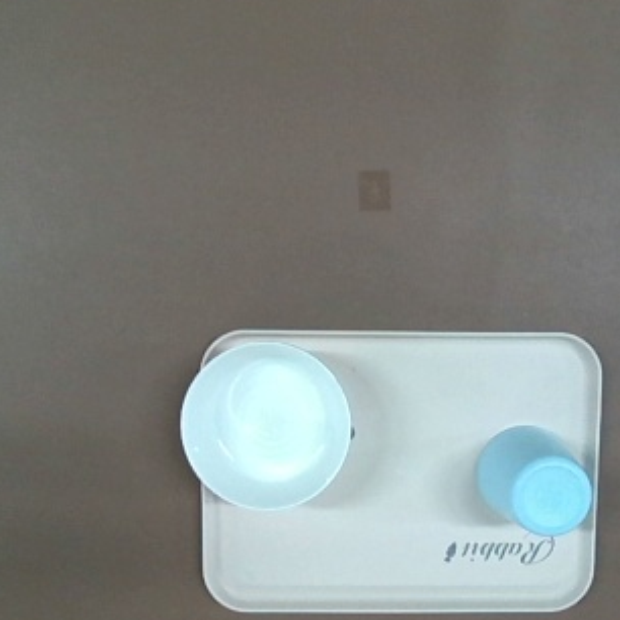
Depth comparison between the tray and the blue cup: which is farther?
Answer: tray
To grasp the blue cup, what opening width is needed (cm)?
Answer: 6.4
